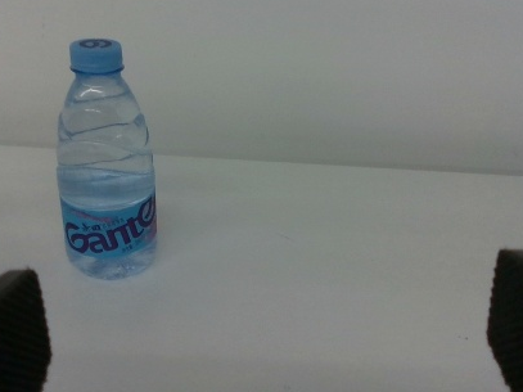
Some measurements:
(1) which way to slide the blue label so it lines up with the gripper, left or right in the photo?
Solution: right
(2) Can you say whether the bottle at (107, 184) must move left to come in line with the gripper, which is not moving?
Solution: no
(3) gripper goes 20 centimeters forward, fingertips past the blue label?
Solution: no
